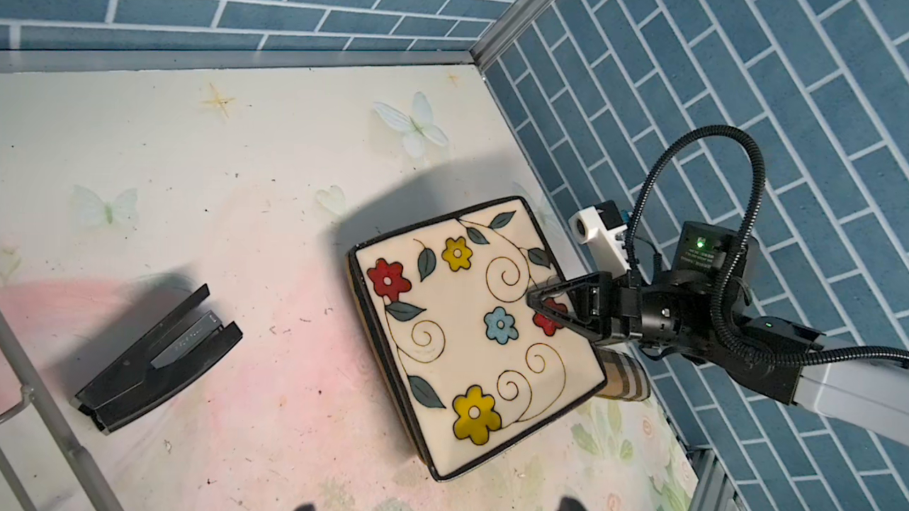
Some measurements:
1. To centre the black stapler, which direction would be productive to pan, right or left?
left
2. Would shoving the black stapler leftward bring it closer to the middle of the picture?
no
